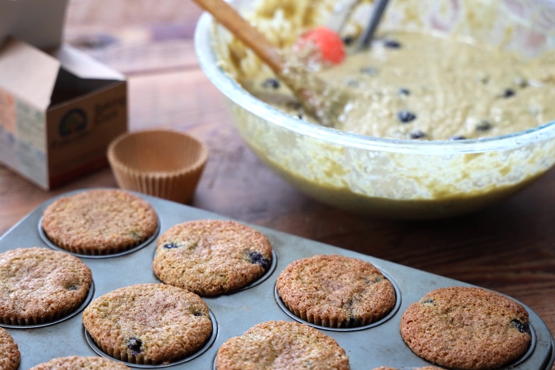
Which is further off, the paper muffin liner located at (133, 356) or the muffin batter located at (437, 89)? Answer: muffin batter
How far from the camera would you say the surface at (195, 282) is (m)? No need to be exact. Answer: 0.56
Looking at this photo, what's the depth of the baked muffin located at (26, 286) (m)? No need to be exact. Answer: 0.56
How far does the surface at (477, 356) lie from the point of view of this shot (m)? No need to be exact. Answer: 0.52
Estimate how far from the lens the surface at (371, 183) is. Answer in m. No need to be exact. Answer: 0.62
Distance of the surface at (38, 242) from the lens (m)? No need to be exact. Answer: 0.59
